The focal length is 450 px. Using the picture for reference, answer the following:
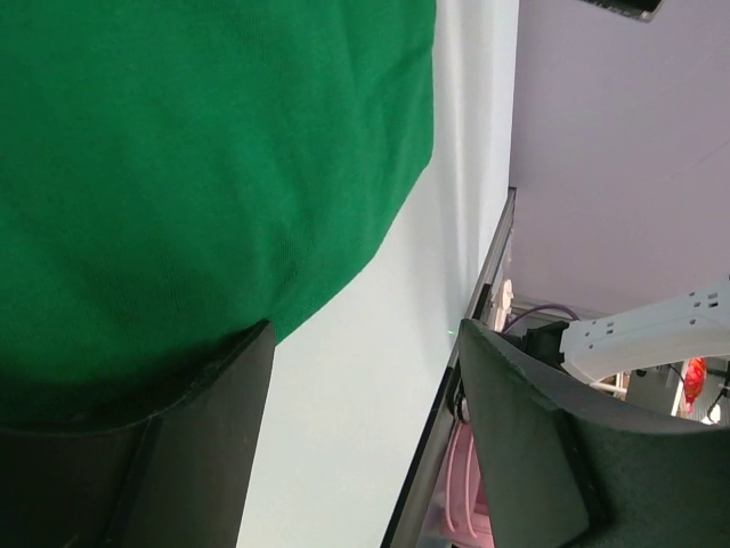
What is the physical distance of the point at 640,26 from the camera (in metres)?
0.552

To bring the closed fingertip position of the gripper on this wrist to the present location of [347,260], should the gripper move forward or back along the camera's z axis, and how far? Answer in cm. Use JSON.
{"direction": "forward", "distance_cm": 5.6}

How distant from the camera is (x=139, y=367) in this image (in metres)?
0.109

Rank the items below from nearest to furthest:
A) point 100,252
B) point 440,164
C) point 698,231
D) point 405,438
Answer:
point 100,252 < point 440,164 < point 405,438 < point 698,231

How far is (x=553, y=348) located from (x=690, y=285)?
0.402 metres

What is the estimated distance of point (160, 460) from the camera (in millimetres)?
71

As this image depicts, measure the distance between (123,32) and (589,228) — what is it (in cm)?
82.2

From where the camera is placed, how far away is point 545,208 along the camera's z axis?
2.582ft

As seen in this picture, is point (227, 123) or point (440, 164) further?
point (440, 164)

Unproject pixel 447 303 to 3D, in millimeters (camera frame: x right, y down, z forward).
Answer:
(84, 36, 466)

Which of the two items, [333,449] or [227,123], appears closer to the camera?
[227,123]

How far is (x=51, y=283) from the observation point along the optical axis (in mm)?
86

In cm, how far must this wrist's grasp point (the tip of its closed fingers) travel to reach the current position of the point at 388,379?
19.2

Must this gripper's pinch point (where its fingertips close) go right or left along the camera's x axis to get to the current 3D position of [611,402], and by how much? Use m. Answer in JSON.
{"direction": "right", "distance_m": 0.046}

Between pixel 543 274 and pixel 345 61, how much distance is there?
819mm

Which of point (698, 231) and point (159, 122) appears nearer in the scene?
point (159, 122)

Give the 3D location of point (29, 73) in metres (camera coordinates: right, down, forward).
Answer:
(-0.057, -0.032, 0.075)

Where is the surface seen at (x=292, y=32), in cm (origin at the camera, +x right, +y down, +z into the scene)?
(-2.2, -6.9, 13.2)

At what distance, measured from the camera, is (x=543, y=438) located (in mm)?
80

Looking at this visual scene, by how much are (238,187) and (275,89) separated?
32 millimetres

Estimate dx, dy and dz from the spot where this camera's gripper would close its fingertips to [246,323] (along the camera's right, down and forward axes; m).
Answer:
(-0.036, 0.000, -0.008)

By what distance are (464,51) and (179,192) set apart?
304 mm

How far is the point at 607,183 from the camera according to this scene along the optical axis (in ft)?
2.335

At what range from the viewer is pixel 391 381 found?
1.105ft

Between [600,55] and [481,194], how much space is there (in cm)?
26.9

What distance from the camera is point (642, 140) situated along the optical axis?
0.647 m

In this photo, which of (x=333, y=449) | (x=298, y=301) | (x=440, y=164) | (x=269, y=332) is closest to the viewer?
(x=269, y=332)
